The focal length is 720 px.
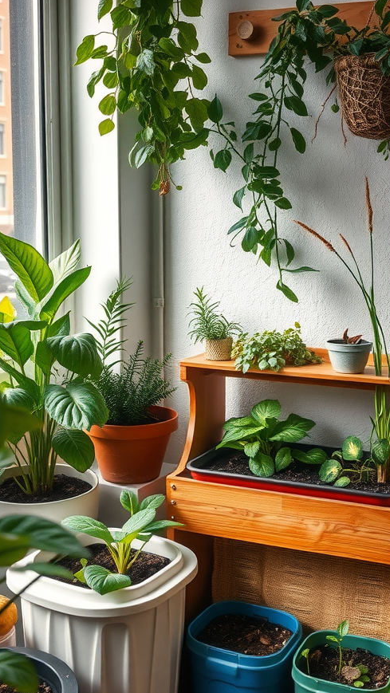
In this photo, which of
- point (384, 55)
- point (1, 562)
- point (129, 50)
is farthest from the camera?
point (129, 50)

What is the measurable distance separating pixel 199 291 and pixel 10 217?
1.94 feet

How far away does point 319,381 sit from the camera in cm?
187

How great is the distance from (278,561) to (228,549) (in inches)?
6.3

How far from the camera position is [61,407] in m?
1.67

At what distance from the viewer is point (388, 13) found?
5.65 feet

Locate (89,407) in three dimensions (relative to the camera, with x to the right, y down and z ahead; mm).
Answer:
(-244, 141, 1660)

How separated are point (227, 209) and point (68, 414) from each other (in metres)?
0.86

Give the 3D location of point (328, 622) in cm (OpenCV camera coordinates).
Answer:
(38, 78, 201)

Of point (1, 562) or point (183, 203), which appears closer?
point (1, 562)

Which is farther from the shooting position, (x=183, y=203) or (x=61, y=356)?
(x=183, y=203)

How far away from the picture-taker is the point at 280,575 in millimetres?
2074

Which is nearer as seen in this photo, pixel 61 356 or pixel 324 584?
pixel 61 356

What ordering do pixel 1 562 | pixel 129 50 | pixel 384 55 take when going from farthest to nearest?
pixel 129 50 → pixel 384 55 → pixel 1 562

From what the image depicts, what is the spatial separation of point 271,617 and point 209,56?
1.64 meters

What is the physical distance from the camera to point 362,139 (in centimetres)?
195

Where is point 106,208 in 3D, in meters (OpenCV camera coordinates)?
(-0.27, -0.42, 2.18)

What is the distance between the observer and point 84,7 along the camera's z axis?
2.15 m

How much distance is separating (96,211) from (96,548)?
1.00m

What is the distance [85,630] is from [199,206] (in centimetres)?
127

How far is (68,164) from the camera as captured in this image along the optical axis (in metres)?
2.22

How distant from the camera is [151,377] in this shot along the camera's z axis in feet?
6.80

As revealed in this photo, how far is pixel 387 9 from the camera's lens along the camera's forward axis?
72.7 inches
